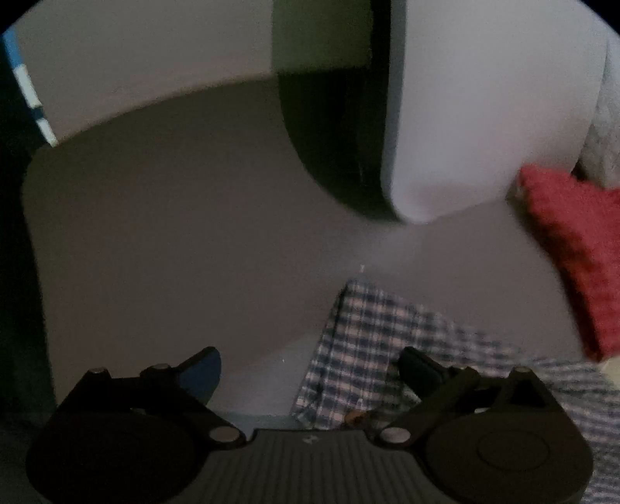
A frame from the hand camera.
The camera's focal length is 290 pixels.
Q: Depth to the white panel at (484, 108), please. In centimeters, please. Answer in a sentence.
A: From where the picture was taken, the white panel at (484, 108) is about 16.1 cm away.
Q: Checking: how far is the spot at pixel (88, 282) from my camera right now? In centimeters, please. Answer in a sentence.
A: The distance between the lens and the spot at pixel (88, 282) is 18.7 cm.
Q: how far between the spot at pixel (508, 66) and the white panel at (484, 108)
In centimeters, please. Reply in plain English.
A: Straight-line distance, the spot at pixel (508, 66) to the white panel at (484, 108): 4.5 cm.
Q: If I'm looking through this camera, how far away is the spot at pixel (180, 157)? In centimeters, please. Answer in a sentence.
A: Seen from the camera, the spot at pixel (180, 157) lies at a depth of 21.7 cm.
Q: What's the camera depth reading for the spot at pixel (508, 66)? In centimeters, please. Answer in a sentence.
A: The image puts the spot at pixel (508, 66) at a depth of 13.5 cm.
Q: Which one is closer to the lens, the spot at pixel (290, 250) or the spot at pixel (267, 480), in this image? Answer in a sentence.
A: Between the spot at pixel (290, 250) and the spot at pixel (267, 480), the lens is nearest to the spot at pixel (267, 480).
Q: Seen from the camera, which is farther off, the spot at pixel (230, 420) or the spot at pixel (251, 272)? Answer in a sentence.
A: Of the spot at pixel (230, 420) and the spot at pixel (251, 272), the one farther from the camera is the spot at pixel (251, 272).
